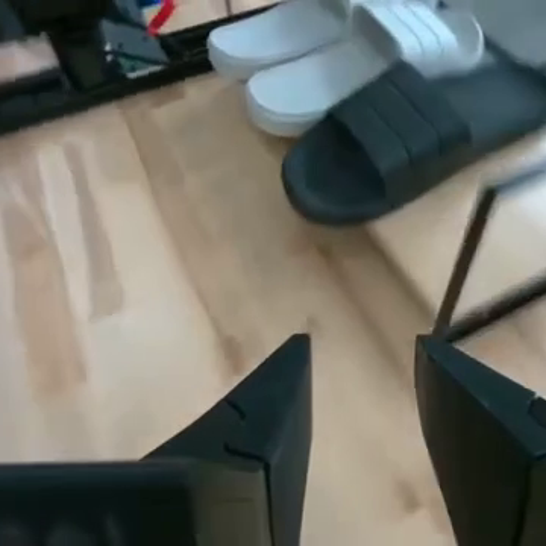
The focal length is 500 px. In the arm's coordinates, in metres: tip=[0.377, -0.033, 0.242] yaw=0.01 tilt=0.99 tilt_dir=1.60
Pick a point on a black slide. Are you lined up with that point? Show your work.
Black slide: pixel (422, 129)
Where the gripper would land if lowered vertically: (356, 530)
Gap right in the image ≈ 0.056 m
Gap up in the image ≈ 0.250 m
Image right, in the arm's axes = (cos(yaw), sin(yaw)) = (cos(0.01), sin(0.01)) = (1.000, 0.010)
Image up, in the arm's axes = (-sin(yaw), cos(yaw)) = (-0.010, 1.000)
Move = gap right × image right + gap up × image up = 0.056 × (1.000, 0.010) + 0.250 × (-0.010, 1.000) = (0.053, 0.251) m
Target = tip + move = (0.377, -0.033) + (0.053, 0.251) = (0.430, 0.218) m
Length of the move = √(0.053² + 0.251²) = 0.257 m
Lined up (within 0.02 m)? 0.257 ≥ 0.02, so no
